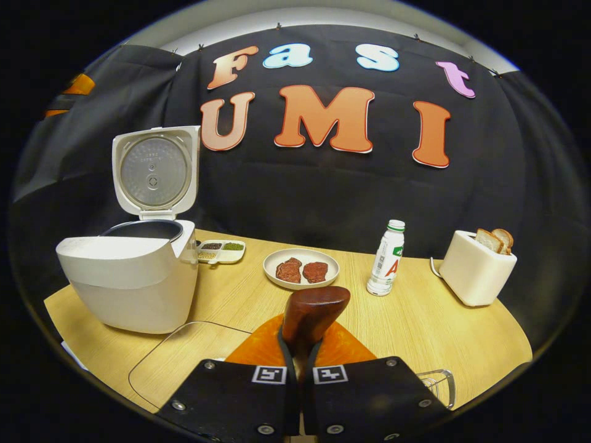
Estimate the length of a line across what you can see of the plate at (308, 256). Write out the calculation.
Physical size ≈ 20.2 cm
Edges: (264, 269), (339, 269)
Size in the image = 339 − 264 = 75 px
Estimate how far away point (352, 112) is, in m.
0.610
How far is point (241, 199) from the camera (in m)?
0.830
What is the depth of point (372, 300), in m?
0.387
